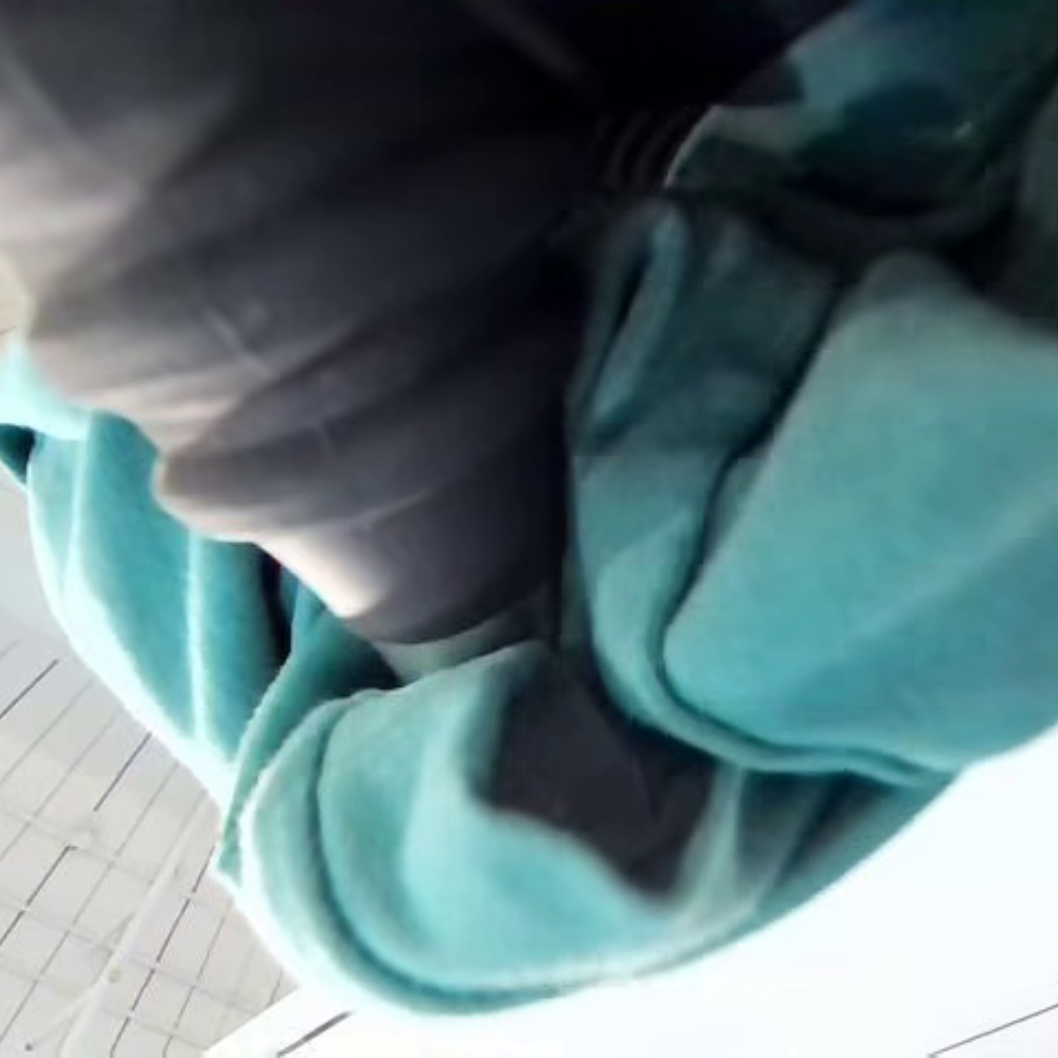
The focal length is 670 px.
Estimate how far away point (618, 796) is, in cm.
6.8
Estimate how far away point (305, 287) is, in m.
0.061
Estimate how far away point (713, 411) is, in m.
0.068
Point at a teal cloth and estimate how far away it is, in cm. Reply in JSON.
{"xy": [893, 501], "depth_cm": 5.9}
